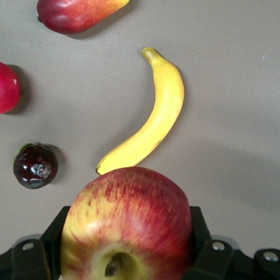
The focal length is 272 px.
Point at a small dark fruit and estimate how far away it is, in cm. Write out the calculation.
Location: (35, 166)
Edges: (19, 182), (51, 150)
Span in pixels = sqrt((51 - 19)^2 + (182 - 150)^2) = 45 px
Physical span ≈ 6.1 cm
Distance from the camera = focal length * physical span / span in pixels = 272 * 6.1 / 45 = 36.9 cm
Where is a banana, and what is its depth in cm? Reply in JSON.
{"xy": [155, 112], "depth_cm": 35.7}
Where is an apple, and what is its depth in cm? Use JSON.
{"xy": [126, 227], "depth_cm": 12.2}
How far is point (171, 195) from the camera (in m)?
0.139
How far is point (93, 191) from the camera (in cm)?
13.7
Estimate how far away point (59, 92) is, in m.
0.401
